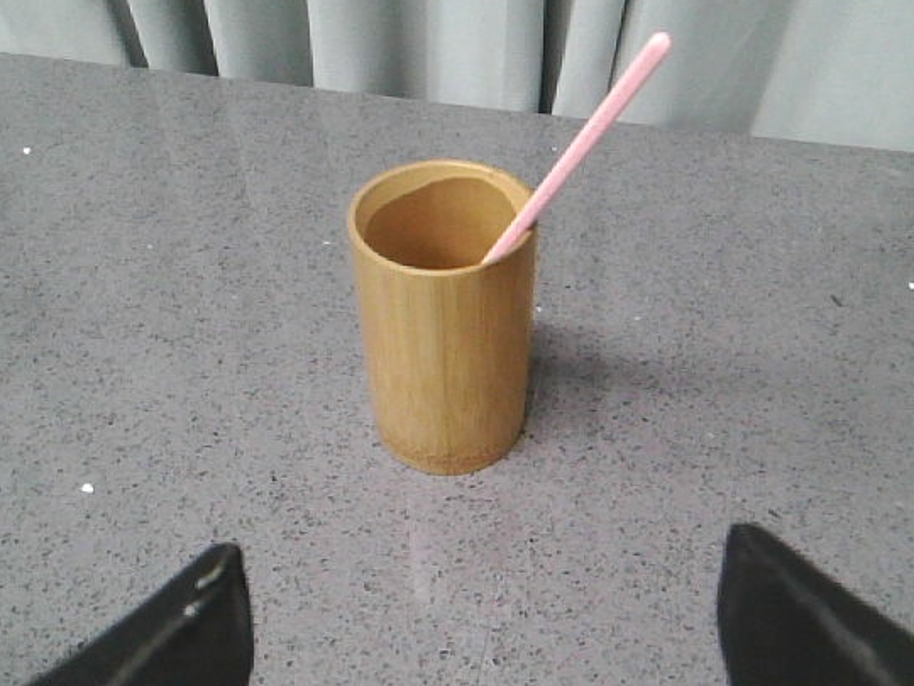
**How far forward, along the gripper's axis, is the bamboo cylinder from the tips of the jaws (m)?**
0.221

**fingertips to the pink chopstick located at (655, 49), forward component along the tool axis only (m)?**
0.196

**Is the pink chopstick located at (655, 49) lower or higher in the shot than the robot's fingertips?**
higher

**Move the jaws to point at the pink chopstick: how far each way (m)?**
right by 0.053; up by 0.072

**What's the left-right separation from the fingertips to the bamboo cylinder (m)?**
left by 0.018

